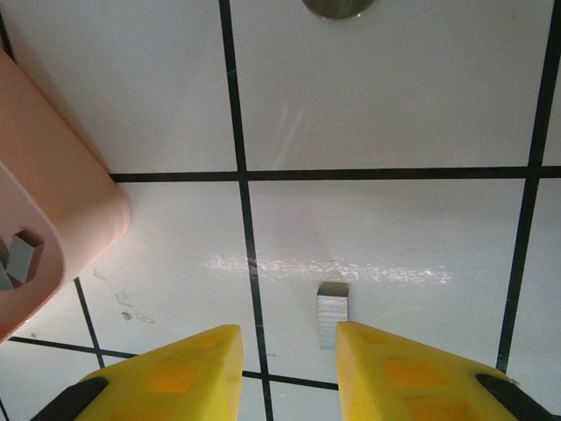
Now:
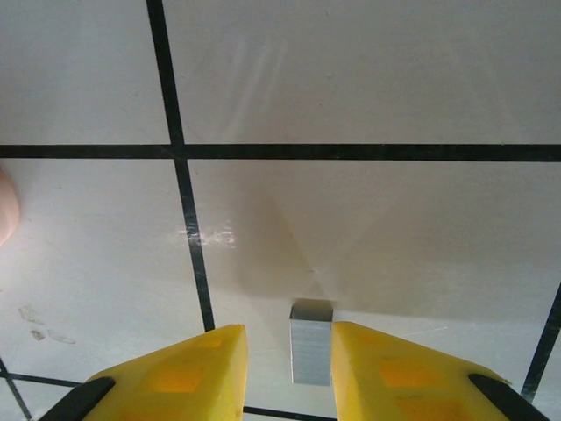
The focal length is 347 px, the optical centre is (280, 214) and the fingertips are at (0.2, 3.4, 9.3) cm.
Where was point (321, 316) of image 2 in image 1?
[341, 293]
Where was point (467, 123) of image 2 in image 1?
[431, 154]
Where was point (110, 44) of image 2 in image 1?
[203, 108]
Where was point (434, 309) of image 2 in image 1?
[423, 287]
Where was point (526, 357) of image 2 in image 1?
[496, 327]
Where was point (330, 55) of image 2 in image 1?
[341, 114]
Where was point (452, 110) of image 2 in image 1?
[421, 146]
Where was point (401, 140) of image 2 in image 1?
[390, 166]
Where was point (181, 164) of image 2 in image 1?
[243, 184]
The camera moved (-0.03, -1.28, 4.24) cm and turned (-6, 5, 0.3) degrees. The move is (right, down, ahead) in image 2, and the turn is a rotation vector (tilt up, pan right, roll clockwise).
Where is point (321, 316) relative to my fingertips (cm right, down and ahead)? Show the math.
Match in image 1: (341, 293)
Lens distortion: small
Corrected for the turn = (341, 293) rotated by (6, -5, -0.3) degrees = (310, 255)
Disparity in y = 255 - 316 = -61 px
Pixels from centre = 255 - 214 = 41 px
Depth = (focal length * move down - pixels from centre * move ahead) / disparity = (347 * (-1.28) - 41 * 4.24) / (-61) = (-444.16 - 173.84) / (-61) = -618 / (-61) = 10.1 cm
Right of the camera = (x - centre x) * depth / focal length = (321 - 280) * 10.1 / 347 = 1.2 cm
Down from the camera = (y - centre y) * depth / focal length = (316 - 214) * 10.1 / 347 = 3.0 cm
Offset = (right, down, depth) - fingertips = (1.2, 3.0, 10.1) - (0.2, 3.4, 9.3) = (1.0, -0.4, 0.8) cm
Would the fingertips close on that exact spot? maybe
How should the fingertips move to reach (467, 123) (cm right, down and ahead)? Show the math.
Match in image 1: (431, 154)
Lens distortion: small
Corrected for the turn = (431, 154) rotated by (6, -5, -0.3) degrees = (399, 118)
Disparity in x = 399 - 467 = -68 px
Pixels from centre = 399 - 280 = 119 px
Depth = (focal length * move right - pixels from centre * move ahead) / disparity = (347 * (-0.03) - 119 * 4.24) / (-68) = (-10.41 - 504.56) / (-68) = -514.97 / (-68) = 7.6 cm
Right of the camera = (x - centre x) * depth / focal length = (467 - 280) * 7.6 / 347 = 4.1 cm
Down from the camera = (y - centre y) * depth / focal length = (123 - 214) * 7.6 / 347 = -2.0 cm
Offset = (right, down, depth) - fingertips = (4.1, -2.0, 7.6) - (0.2, 3.4, 9.3) = (3.9, -5.4, -1.7) cm
Would the fingertips close on that exact spot? no
